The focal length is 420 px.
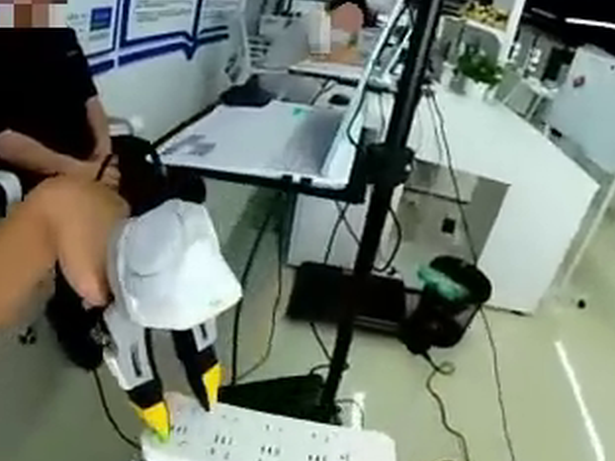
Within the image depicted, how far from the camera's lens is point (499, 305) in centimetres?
177.5

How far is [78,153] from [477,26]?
8.477 ft

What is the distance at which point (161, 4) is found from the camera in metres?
2.217

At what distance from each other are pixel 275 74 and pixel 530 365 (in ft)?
6.511

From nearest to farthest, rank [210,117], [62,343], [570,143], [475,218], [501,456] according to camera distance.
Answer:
[210,117]
[501,456]
[62,343]
[475,218]
[570,143]

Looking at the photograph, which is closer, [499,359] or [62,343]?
[62,343]

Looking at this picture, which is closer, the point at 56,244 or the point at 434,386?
the point at 56,244

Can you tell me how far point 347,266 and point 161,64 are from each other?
187.4cm

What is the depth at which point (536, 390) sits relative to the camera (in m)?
1.358

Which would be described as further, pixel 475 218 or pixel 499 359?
pixel 475 218

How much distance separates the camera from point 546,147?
5.766 ft

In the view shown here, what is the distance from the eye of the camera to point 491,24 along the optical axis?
8.124 feet

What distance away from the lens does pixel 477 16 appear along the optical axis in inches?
97.90

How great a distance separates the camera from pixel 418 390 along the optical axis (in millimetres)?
1328

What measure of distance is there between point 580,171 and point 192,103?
9.478 ft

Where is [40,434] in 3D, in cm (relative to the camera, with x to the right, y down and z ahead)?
(-86.3, 57.9, 98.7)

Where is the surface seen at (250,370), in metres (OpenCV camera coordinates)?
(-0.201, 0.464, 1.336)

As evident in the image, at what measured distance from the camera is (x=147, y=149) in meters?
1.251

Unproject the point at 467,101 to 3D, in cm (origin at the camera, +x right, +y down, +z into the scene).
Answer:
(94.2, -81.2, 233.1)

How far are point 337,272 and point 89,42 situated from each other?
164.2 centimetres

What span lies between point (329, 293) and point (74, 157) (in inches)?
43.51

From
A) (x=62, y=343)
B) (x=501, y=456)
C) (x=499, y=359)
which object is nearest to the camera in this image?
(x=501, y=456)

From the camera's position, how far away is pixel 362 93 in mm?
466
